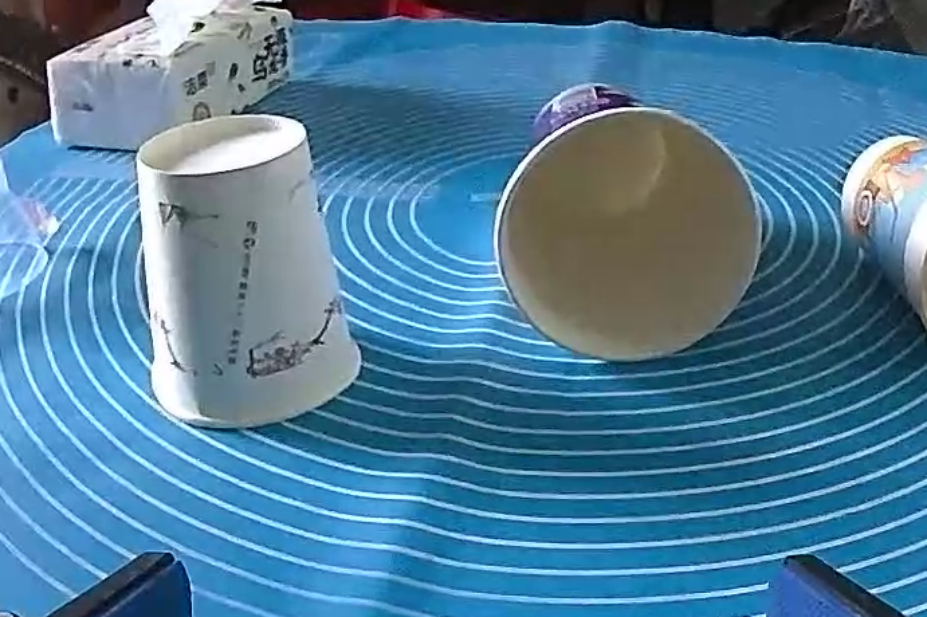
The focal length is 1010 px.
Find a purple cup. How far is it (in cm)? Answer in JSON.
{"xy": [621, 230], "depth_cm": 29.6}
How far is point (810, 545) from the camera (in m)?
0.238
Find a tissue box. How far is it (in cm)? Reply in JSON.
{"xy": [175, 66], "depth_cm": 47.3}
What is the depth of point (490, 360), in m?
0.314
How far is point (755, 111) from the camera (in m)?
0.530
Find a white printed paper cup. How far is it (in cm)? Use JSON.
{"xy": [238, 274], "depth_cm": 27.0}
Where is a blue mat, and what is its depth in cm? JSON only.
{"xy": [565, 538], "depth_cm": 24.4}
